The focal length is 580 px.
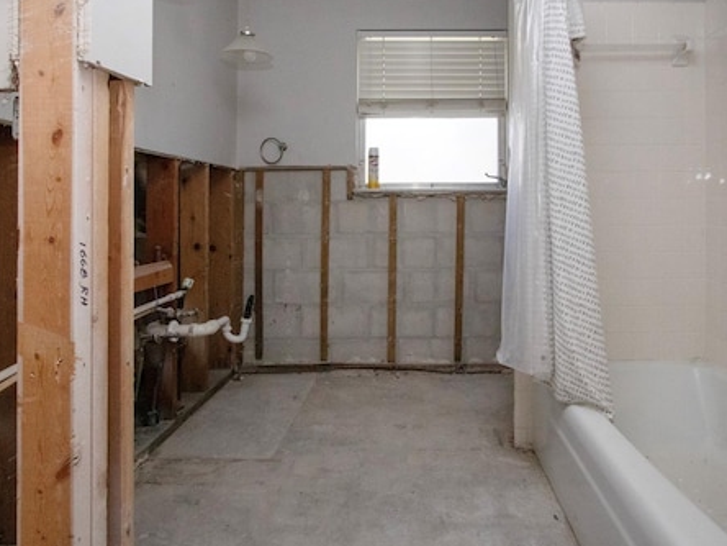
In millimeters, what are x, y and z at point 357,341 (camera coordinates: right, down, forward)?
(-48, 517, 4363)

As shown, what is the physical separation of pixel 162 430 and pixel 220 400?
64 centimetres

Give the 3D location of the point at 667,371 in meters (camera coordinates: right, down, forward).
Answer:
(1.44, 0.47, 2.84)

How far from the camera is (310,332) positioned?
4361 millimetres

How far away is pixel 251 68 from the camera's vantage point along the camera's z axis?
14.0 feet

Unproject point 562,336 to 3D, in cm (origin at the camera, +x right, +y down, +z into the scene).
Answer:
(79, 26, 236)

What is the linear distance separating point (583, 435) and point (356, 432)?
1.32m

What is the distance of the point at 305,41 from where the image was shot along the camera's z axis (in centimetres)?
430

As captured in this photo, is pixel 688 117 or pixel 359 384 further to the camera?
pixel 359 384

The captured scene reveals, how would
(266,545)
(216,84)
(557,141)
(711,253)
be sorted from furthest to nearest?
(216,84) → (711,253) → (557,141) → (266,545)

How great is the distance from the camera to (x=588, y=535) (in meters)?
1.92

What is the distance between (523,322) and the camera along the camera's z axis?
2.50 meters

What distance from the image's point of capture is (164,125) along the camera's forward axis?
10.0ft

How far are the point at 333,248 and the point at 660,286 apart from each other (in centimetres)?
220

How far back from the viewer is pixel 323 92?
14.2 feet

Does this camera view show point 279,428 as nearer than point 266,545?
No

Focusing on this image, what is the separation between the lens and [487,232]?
430 centimetres

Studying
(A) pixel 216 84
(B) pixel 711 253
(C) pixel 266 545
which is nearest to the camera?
(C) pixel 266 545

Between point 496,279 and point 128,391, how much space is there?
11.6 ft

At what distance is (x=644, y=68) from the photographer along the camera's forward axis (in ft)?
9.40

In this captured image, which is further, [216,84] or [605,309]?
[216,84]

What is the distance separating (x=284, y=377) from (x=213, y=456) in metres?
1.42

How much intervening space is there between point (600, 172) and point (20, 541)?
2747mm
